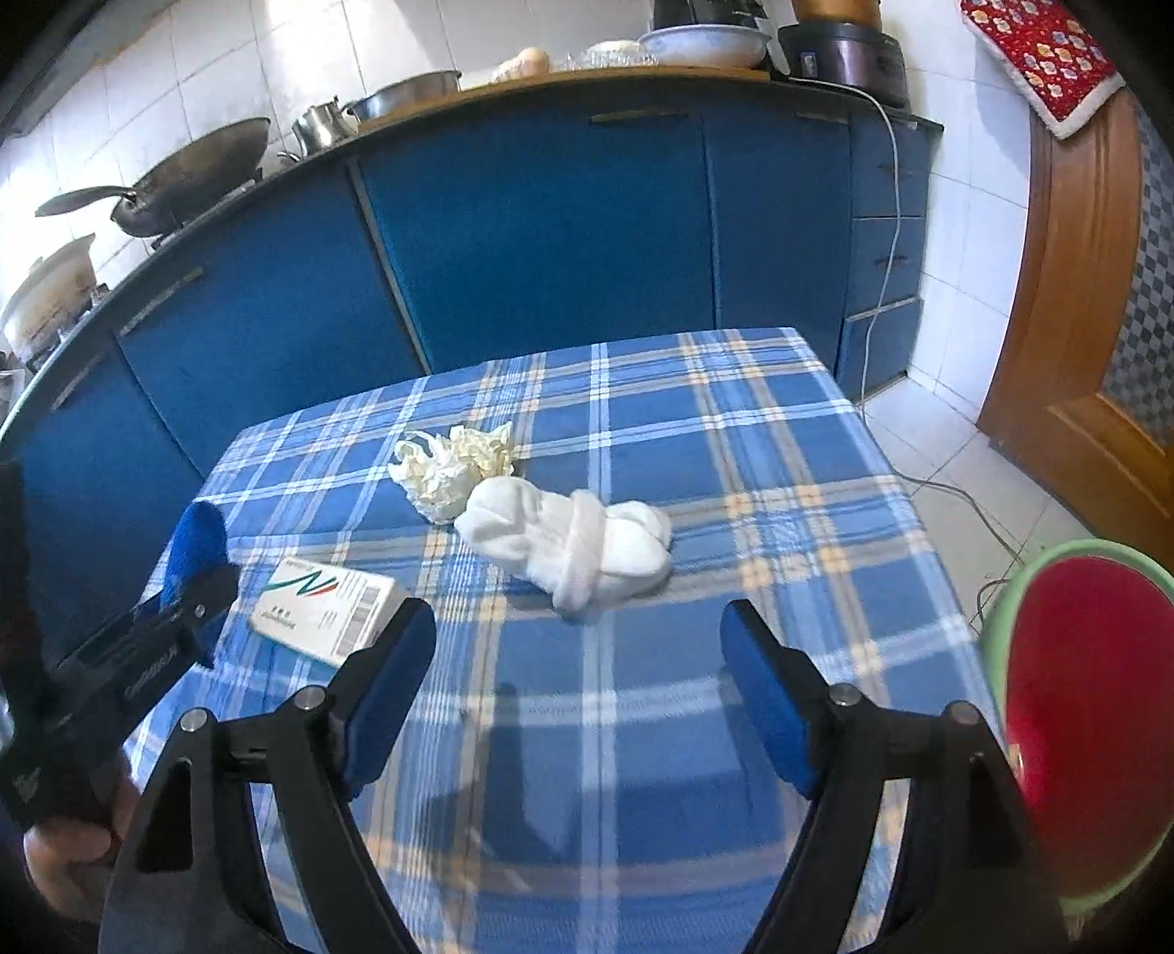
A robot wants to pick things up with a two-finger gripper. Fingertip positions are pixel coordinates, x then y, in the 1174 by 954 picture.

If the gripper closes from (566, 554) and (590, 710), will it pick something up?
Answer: No

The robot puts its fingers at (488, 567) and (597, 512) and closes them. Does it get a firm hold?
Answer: No

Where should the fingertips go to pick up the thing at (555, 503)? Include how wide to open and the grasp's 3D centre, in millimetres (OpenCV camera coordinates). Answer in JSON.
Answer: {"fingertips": [[458, 586], [625, 495]], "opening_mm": 77, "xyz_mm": [-15, 22, 178]}

